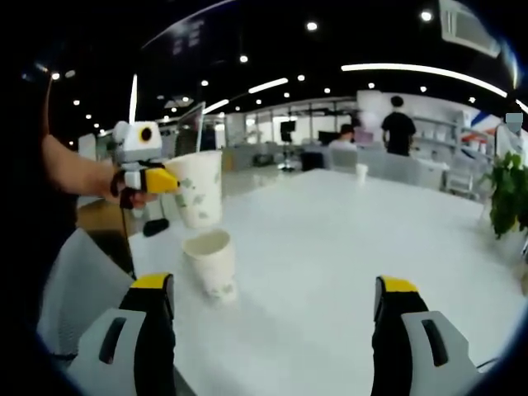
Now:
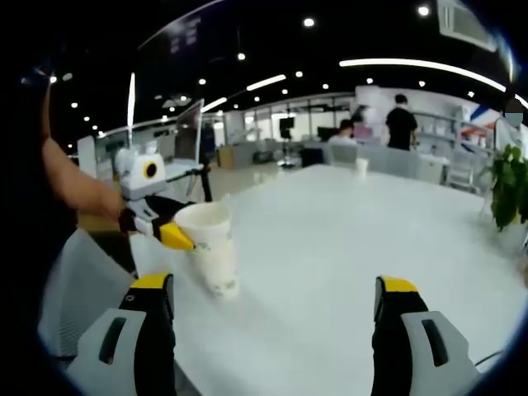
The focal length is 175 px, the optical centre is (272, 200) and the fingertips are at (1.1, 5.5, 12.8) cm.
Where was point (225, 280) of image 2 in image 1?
[223, 284]
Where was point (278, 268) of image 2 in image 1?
[275, 273]
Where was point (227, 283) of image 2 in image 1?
[224, 287]
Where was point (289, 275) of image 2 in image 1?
[286, 279]
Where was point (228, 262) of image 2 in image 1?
[226, 267]
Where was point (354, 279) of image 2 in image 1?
[351, 283]
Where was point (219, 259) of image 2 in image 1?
[216, 264]
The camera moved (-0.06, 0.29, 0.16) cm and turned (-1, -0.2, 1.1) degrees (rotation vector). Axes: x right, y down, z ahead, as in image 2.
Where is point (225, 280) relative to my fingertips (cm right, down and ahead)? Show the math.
Match in image 1: (223, 284)
Lens distortion: too large to triangulate
Estimated depth ≈ 22.3 cm
Right of the camera ≈ -6.6 cm
Down from the camera ≈ 11.4 cm
From the fingertips = (right, down, depth) − fingertips = (-6.6, 11.4, 22.3) − (1.1, 5.5, 12.8) = (-7.7, 5.9, 9.5) cm
Would the fingertips close on that exact spot? no
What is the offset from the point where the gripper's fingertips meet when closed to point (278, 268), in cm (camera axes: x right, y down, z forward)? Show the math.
Match in image 1: (275, 273)
Lens distortion: small
Corrected for the turn = (275, 273) rotated by (1, 0.2, -1.1) degrees = (277, 269)
Disparity in x = 277 − 278 = -1 px, too small to triangulate
Estimated depth ≈ 30.6 cm
Right of the camera ≈ 1.1 cm
Down from the camera ≈ 12.6 cm
From the fingertips = (right, down, depth) − fingertips = (1.1, 12.6, 30.6) − (1.1, 5.5, 12.8) = (0.0, 7.1, 17.8) cm
Would the fingertips close on that exact spot? no
